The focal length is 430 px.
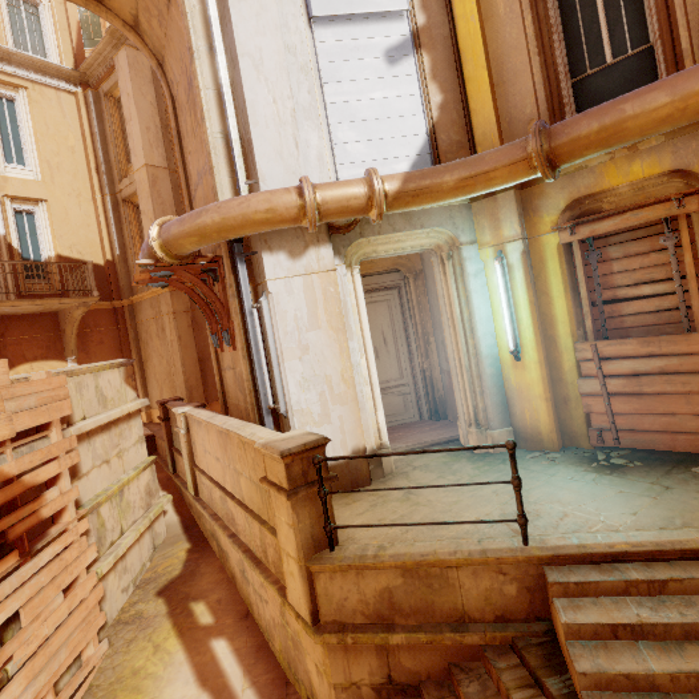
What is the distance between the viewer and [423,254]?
8.57m

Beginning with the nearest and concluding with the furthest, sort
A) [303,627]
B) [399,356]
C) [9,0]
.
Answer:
[303,627] < [399,356] < [9,0]

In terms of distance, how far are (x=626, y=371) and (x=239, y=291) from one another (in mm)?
5458

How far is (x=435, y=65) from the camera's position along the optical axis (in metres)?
6.35

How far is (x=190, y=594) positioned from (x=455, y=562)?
17.8 ft

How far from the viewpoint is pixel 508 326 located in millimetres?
6251

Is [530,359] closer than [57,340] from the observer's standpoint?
Yes

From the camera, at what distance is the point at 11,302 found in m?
11.5

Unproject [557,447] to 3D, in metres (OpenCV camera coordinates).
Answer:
(3.04, 1.40, 6.32)

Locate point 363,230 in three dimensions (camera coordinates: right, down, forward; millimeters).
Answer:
(208, -1802, 6289)

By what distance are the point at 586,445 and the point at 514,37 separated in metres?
5.99

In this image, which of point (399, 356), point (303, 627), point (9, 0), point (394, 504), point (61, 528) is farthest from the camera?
point (9, 0)

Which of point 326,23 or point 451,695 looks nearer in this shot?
point 451,695

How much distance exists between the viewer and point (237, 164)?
5996 millimetres

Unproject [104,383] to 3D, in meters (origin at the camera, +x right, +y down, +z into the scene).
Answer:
(-4.55, 0.60, 7.91)

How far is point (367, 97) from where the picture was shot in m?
6.24

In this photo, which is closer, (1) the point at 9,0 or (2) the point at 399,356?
(2) the point at 399,356

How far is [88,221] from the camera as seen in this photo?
15059 mm

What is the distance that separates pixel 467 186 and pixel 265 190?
2664mm

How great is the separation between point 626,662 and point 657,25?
682 cm

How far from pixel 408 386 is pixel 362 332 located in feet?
10.2

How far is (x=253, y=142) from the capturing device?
19.4ft

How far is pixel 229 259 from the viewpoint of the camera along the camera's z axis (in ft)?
20.3
